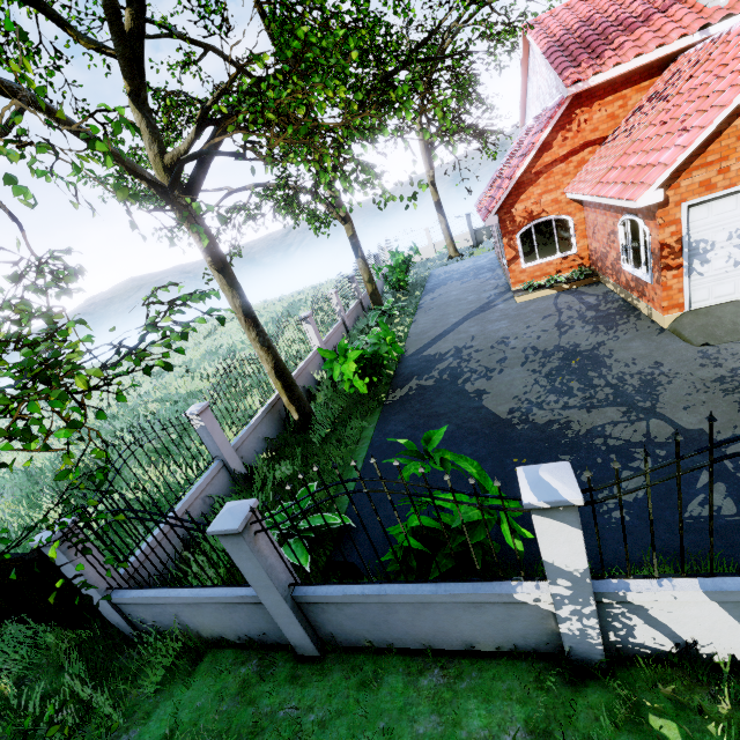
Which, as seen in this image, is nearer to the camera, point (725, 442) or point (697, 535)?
point (725, 442)

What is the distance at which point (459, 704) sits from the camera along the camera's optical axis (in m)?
3.83

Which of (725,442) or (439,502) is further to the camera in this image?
(439,502)

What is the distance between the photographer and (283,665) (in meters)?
4.87

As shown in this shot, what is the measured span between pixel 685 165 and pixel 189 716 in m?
12.8

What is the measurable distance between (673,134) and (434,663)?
37.1ft

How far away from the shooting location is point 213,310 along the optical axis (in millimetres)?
2123

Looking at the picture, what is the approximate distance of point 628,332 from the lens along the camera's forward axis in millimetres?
9719

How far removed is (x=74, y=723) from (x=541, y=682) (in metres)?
5.91

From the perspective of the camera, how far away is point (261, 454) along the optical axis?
9.89m

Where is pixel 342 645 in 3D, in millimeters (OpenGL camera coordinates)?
(-355, -3604, -4836)

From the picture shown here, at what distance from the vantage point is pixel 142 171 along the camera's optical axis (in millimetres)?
6898

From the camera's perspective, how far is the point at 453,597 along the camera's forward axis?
3.88 m

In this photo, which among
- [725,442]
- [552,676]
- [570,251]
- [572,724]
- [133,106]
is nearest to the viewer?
[725,442]

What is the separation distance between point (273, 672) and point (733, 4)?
62.8ft

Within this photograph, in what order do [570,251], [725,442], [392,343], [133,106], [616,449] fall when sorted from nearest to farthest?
[725,442]
[616,449]
[133,106]
[392,343]
[570,251]

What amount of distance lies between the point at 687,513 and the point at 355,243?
15910 mm

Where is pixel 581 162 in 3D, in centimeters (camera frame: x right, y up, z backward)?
(740, 728, -1298)

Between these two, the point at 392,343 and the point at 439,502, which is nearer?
the point at 439,502

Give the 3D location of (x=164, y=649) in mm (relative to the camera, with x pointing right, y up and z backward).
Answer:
(-2955, -4021, -5328)

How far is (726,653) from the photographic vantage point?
11.3 feet

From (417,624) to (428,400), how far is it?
20.8ft

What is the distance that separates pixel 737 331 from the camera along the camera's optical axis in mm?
8039
